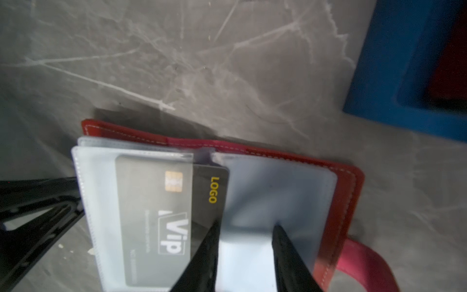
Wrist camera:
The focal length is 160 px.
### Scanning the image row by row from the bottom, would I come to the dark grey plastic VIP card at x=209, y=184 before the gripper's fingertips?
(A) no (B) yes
A

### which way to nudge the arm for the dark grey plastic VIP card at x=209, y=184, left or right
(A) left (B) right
A

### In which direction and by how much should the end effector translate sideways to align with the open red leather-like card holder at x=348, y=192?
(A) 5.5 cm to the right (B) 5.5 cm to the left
A

